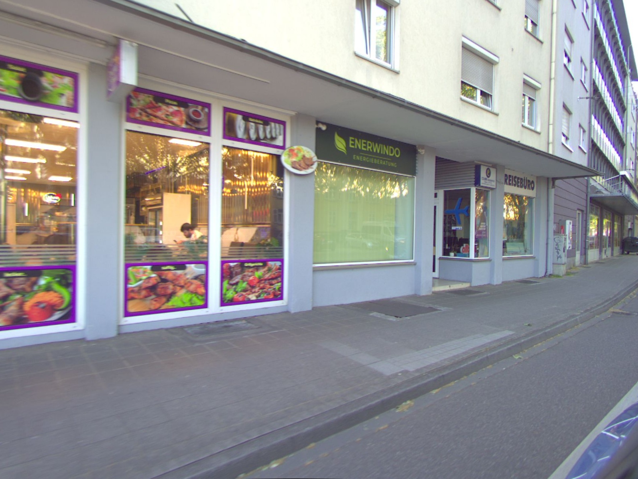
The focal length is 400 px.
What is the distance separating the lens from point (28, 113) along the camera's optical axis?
422cm

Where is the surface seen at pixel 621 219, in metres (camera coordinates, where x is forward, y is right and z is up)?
(31.95, 23.31, 1.51)

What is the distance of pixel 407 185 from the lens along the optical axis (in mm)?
9112

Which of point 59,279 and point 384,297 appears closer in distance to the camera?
point 59,279

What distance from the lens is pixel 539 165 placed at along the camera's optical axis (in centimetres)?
1138

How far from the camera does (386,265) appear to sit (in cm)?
819

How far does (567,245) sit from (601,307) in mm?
5628

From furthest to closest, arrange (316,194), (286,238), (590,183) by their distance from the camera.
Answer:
(590,183) → (316,194) → (286,238)

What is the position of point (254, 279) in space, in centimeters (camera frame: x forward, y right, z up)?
(610, -100, -59)

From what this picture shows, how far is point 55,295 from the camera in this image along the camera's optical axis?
172 inches

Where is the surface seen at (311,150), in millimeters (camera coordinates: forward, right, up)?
(6413, -133, 1386)

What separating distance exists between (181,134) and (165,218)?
423cm

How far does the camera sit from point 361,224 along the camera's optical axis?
8.53 meters

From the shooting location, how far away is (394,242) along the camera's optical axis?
924cm

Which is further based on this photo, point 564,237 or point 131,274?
point 564,237

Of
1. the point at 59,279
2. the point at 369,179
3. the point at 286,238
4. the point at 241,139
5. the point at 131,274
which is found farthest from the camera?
the point at 369,179

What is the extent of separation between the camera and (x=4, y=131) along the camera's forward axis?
7245 mm

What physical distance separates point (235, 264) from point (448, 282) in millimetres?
6066

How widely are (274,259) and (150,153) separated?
17.0 ft

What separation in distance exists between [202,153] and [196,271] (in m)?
4.61

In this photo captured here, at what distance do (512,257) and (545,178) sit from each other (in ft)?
9.93

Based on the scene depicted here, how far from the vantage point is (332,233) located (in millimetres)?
7955

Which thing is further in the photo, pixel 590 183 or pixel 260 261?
pixel 590 183
